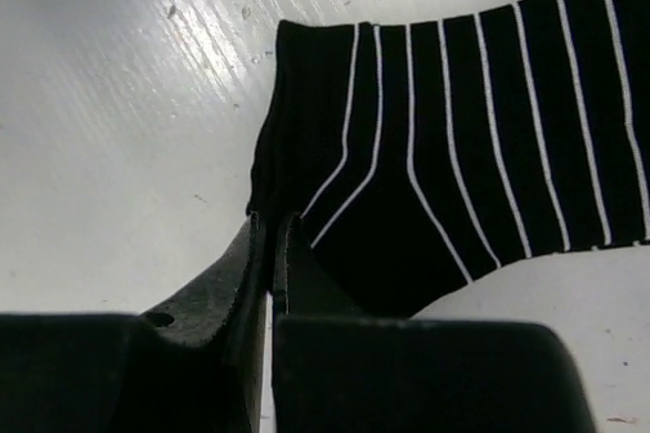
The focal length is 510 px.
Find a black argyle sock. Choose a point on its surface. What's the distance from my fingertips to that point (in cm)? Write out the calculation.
Where the fingertips would meet: pixel (275, 226), depth ~ 14.9 cm
Black argyle sock: pixel (451, 150), depth ~ 14.9 cm
Forward = object depth - fingertip depth = 14.9 - 14.9 = 0.0 cm
Right of the fingertips ~ 5.2 cm
Down from the fingertips ~ -2.2 cm
Total distance = sqrt(forward**2 + right**2 + down**2) = sqrt(0.0**2 + 5.2**2 + (-2.2)**2) = 5.6 cm
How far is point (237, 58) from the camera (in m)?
0.159
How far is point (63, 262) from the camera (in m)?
0.188
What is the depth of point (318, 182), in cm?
15.6
